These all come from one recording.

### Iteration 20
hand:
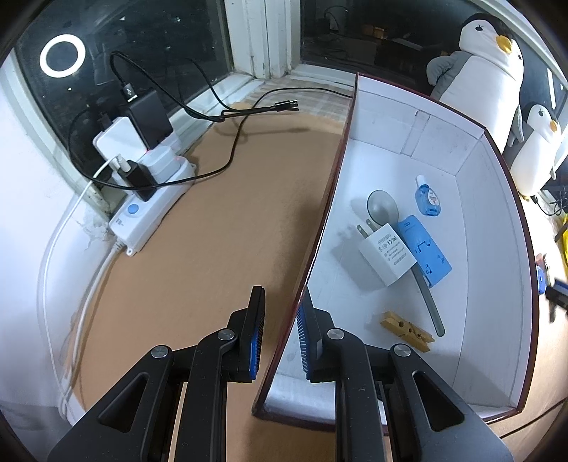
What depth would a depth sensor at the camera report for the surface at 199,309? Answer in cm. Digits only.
18.3
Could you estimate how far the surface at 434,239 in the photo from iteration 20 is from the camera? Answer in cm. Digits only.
20.3
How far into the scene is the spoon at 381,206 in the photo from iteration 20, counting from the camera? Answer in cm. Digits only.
20.8

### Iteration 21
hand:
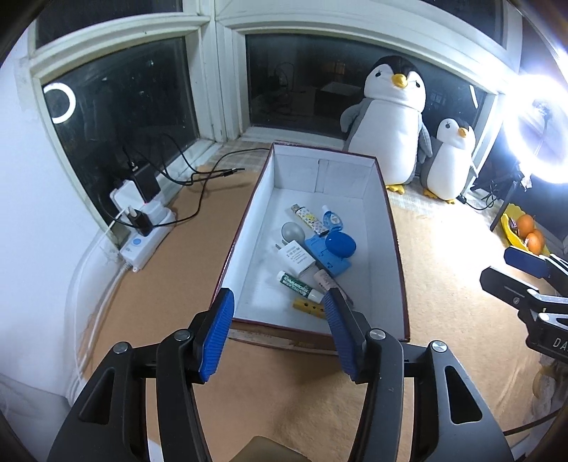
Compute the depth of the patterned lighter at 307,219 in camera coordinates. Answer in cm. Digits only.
37.0
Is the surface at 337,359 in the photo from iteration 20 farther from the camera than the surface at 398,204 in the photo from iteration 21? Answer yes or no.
no
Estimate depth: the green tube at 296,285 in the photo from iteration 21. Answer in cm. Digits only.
29.3
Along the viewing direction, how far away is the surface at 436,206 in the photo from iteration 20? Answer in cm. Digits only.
20.3
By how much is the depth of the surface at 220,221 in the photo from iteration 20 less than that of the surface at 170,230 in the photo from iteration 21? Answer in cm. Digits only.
14.6
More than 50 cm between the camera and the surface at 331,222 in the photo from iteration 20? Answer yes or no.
no
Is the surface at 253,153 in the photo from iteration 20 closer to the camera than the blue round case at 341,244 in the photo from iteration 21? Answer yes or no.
yes
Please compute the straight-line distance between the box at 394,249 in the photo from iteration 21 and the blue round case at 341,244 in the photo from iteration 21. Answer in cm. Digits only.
11.3
